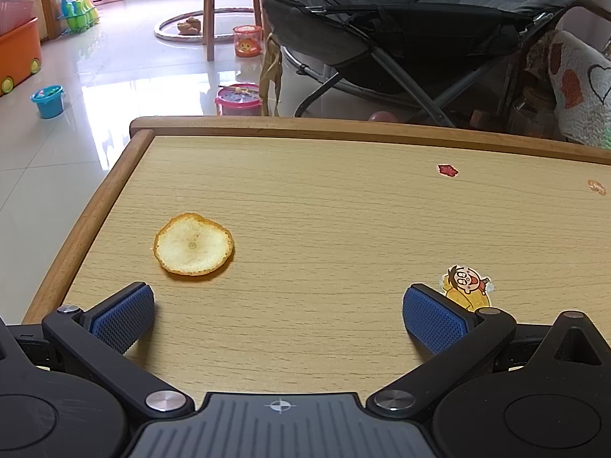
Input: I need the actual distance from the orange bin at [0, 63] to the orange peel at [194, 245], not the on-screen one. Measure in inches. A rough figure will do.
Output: About 77 inches.
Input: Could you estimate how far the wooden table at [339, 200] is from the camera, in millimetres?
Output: It's about 224 millimetres away.
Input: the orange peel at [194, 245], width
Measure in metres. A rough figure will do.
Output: Something like 0.04 metres.
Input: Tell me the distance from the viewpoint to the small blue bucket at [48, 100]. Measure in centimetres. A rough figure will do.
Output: That's 126 centimetres.
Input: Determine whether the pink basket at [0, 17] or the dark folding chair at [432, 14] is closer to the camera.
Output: The dark folding chair is closest.
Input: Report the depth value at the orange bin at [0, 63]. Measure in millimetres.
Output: About 1443 millimetres from the camera.
